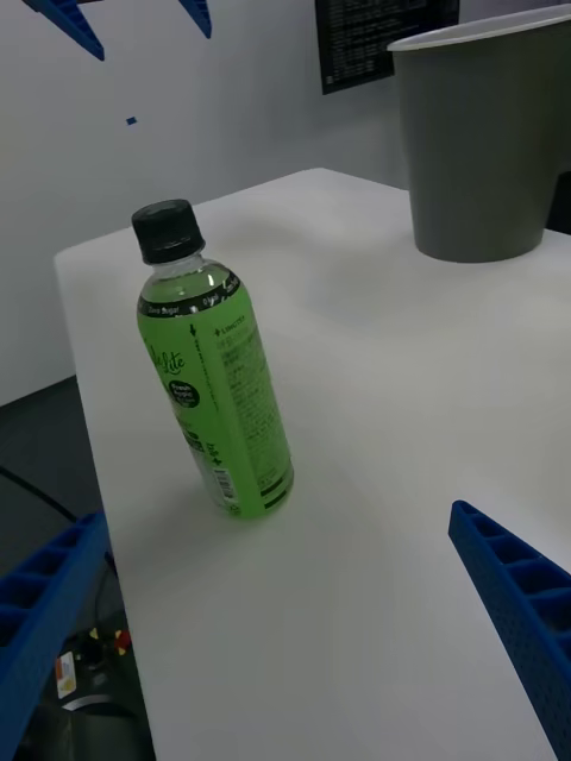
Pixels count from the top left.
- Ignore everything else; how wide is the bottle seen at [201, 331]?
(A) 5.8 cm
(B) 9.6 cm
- A
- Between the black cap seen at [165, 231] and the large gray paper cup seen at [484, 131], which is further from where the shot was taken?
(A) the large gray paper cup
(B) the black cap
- A
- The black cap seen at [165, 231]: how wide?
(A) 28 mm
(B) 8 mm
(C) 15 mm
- A
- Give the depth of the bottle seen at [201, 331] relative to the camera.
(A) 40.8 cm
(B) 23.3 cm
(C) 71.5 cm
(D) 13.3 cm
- B
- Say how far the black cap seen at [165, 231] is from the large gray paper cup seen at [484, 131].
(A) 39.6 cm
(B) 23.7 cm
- A
